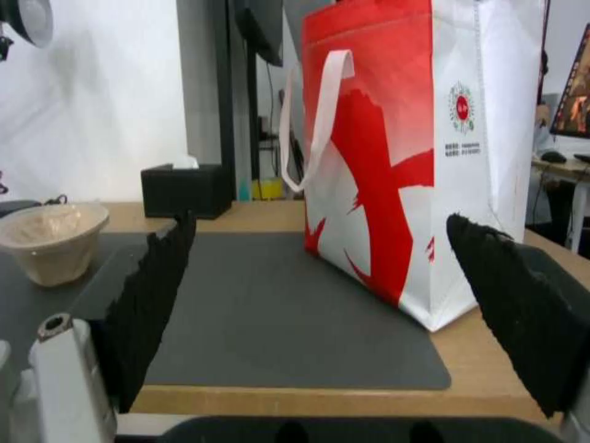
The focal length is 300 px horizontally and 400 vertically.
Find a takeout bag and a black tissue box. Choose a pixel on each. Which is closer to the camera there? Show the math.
Takeout bag: pixel (406, 99), depth ≈ 32.7 cm
Black tissue box: pixel (173, 191), depth ≈ 75.5 cm
Compare the depths: 32.7 < 75.5
Closer: takeout bag
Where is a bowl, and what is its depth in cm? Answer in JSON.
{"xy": [48, 247], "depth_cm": 40.8}
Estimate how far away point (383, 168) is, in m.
0.349
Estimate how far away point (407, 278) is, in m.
0.358
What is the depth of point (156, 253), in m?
0.093
